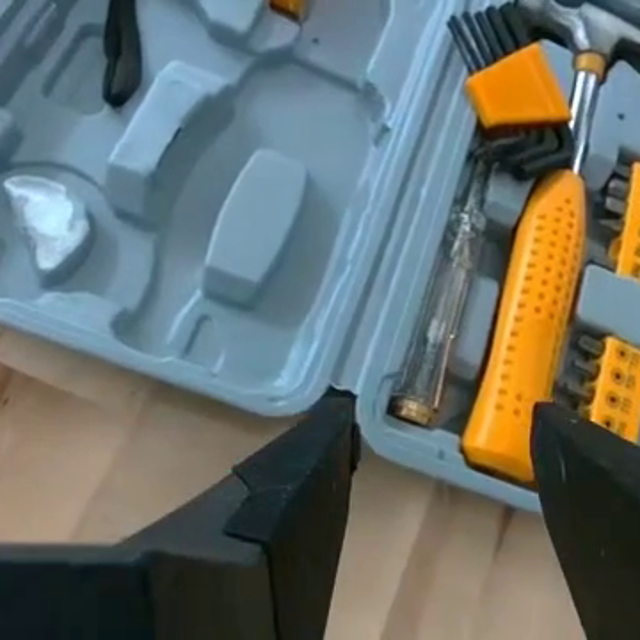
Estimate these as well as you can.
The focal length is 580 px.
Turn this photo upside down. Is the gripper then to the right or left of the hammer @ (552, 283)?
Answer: Right
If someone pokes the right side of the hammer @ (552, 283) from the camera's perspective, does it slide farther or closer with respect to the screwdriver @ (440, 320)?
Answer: Closer
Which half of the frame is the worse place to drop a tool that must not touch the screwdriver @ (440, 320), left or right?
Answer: Right
